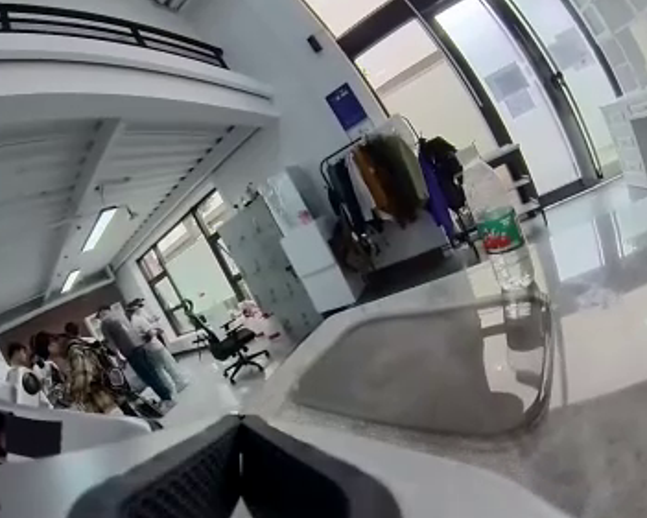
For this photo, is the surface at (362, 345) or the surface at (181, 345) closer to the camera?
The surface at (362, 345).
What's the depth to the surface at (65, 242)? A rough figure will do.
9 ft.
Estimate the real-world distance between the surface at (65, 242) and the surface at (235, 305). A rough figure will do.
10 ft.
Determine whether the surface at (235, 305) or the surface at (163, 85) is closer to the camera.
The surface at (163, 85).
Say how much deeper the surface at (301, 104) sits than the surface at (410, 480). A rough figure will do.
9 ft.
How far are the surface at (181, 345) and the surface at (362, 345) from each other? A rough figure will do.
16 ft.
